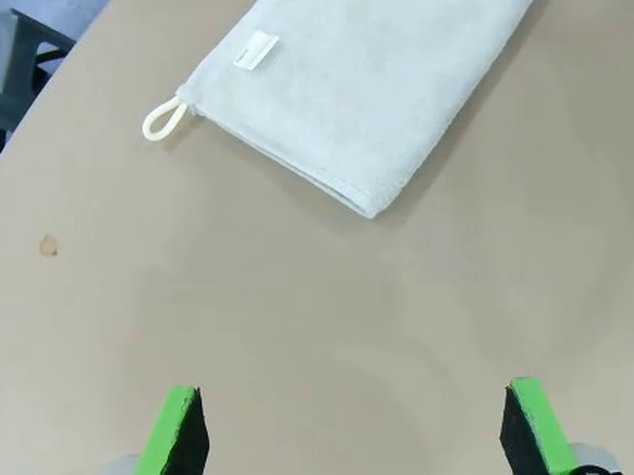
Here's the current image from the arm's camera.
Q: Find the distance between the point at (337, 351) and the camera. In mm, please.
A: 332 mm
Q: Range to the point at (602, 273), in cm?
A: 31.0 cm
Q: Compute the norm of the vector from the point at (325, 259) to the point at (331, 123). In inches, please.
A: 3.6 in
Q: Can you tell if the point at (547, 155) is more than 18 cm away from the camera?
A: yes
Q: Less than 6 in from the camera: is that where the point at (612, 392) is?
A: no
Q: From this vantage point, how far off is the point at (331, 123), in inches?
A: 14.0 in
